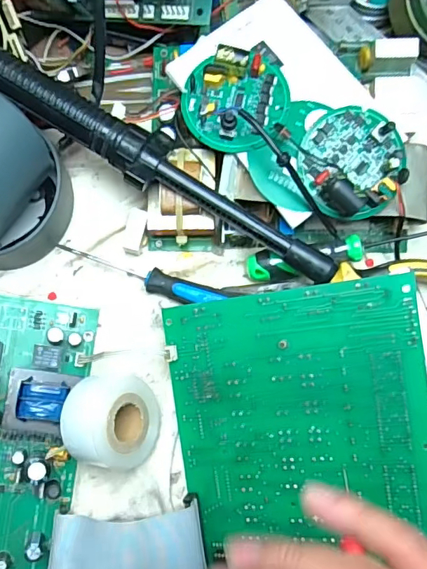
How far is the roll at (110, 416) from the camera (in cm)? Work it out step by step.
Opposite edges: (59, 423), (160, 422)
Physical size ≈ 6.7 cm
Size in the image = sqrt((160 - 59)^2 + (423 - 422)^2) = 101 px
Focal length ≈ 470 px
Depth = focal length * physical size / size in the image = 470 * 6.7 / 101 = 31.2 cm
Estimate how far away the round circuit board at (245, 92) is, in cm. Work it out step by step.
Opposite edges: (260, 53), (193, 137)
Physical size ≈ 7.1 cm
Size in the image = sqrt((260 - 193)^2 + (137 - 53)^2) = 107 px
Depth = focal length * physical size / size in the image = 470 * 7.1 / 107 = 31.2 cm
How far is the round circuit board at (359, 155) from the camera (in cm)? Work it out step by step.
Opposite edges: (352, 106), (352, 220)
Physical size ≈ 7.4 cm
Size in the image = 220 - 106 = 114 px
Depth = focal length * physical size / size in the image = 470 * 7.4 / 114 = 30.5 cm
